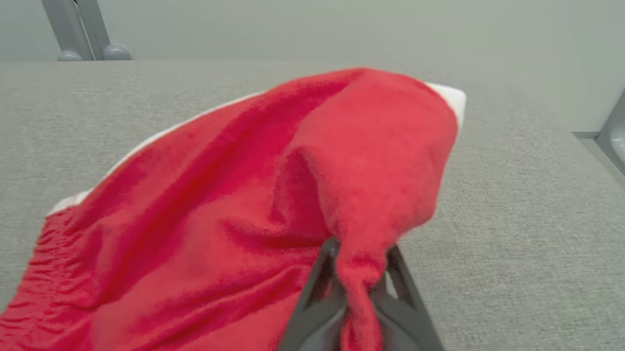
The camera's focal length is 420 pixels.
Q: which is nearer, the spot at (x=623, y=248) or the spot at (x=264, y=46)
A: The spot at (x=623, y=248) is closer.
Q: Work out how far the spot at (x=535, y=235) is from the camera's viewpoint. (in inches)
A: Approximately 8.9 inches.
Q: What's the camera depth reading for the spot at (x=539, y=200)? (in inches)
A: The spot at (x=539, y=200) sits about 9.8 inches away.
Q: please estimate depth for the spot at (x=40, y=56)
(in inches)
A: Estimated at 27.0 inches.
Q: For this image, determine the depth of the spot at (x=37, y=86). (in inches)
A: The depth is 12.9 inches.
